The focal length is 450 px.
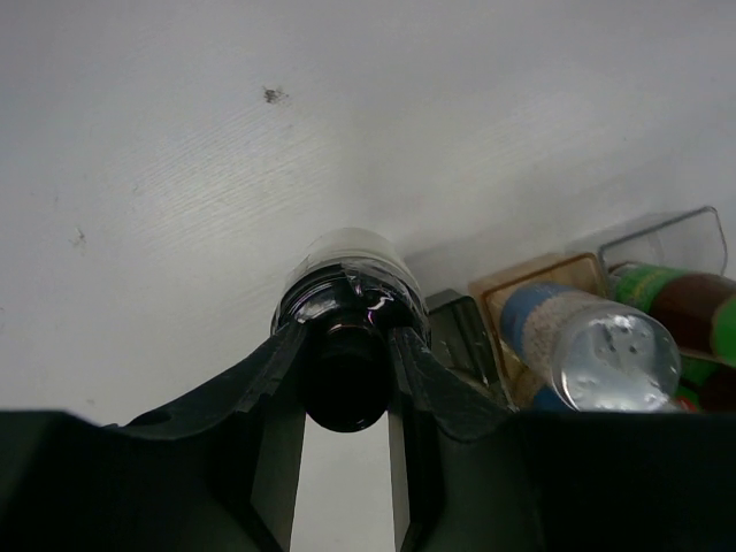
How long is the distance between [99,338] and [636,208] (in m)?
0.45

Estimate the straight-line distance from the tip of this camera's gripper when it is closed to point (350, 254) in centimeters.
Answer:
2.9

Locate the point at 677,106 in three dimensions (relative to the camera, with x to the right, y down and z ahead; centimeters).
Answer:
(23.7, -13.3, 33.5)

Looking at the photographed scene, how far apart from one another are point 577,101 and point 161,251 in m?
0.34

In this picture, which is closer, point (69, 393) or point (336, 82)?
point (336, 82)

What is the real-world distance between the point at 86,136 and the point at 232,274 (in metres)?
0.16

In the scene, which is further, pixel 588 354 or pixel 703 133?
pixel 703 133

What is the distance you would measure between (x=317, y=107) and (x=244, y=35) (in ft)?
0.25

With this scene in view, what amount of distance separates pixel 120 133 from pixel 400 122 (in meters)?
0.22

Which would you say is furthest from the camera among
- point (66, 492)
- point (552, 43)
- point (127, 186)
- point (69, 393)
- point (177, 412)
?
point (69, 393)

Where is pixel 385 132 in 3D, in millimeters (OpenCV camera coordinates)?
(17, -115, 344)

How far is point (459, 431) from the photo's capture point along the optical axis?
63mm

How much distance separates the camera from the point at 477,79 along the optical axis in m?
0.34

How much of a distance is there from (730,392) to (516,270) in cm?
14.9

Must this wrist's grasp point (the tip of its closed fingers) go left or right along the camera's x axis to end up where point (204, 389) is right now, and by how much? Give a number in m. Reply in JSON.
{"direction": "left", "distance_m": 0.026}

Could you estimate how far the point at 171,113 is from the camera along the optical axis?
34.6cm

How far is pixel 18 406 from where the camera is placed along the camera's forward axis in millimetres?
381

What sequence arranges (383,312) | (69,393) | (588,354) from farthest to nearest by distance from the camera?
1. (69,393)
2. (588,354)
3. (383,312)

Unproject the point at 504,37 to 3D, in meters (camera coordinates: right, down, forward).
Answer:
(0.105, -0.183, 0.332)

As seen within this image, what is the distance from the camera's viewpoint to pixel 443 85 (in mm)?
338

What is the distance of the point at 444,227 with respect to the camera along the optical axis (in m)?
0.35

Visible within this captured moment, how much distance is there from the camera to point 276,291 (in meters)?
0.36

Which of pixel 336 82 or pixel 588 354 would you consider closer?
pixel 588 354

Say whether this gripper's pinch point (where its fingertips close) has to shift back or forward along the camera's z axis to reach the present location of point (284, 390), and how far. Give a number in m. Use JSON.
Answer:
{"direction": "back", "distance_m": 0.044}

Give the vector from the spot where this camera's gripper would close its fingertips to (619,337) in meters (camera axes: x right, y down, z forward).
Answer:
(0.125, 0.008, 0.058)

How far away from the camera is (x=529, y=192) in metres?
0.35

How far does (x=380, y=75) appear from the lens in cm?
33.9
